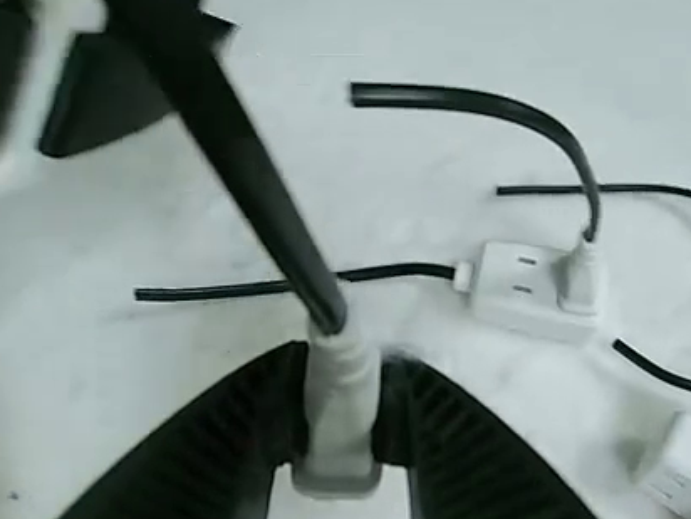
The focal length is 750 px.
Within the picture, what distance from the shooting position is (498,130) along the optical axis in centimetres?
34.9

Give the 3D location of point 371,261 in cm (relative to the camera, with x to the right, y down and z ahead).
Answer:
(1.1, 0.1, 31.0)

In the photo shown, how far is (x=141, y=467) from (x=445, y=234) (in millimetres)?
229

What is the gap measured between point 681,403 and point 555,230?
0.282ft

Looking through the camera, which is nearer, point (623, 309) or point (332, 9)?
point (623, 309)

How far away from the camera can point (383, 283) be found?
0.303 meters

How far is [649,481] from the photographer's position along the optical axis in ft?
0.781

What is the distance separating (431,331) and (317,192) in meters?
0.084

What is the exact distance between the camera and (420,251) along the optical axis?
312 millimetres

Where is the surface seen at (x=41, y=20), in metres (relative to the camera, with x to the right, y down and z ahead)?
(-0.065, -0.051, 0.167)

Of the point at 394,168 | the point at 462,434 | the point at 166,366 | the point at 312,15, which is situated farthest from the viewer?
the point at 312,15

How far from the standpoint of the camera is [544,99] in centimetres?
35.8

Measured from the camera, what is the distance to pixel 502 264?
11.35 inches

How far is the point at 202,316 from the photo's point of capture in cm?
29.8

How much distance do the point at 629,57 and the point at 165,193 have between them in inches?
9.23

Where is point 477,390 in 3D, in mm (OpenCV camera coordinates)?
(48, 48, 275)

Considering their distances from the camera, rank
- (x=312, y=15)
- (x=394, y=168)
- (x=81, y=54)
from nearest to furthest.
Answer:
(x=81, y=54), (x=394, y=168), (x=312, y=15)

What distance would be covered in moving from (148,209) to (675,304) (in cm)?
22.1

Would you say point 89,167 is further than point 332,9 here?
No

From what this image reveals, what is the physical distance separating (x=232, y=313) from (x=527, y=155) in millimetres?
149

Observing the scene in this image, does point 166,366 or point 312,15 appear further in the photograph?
point 312,15

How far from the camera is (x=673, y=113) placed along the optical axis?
1.151ft

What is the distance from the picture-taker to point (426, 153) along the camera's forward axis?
1.122 feet
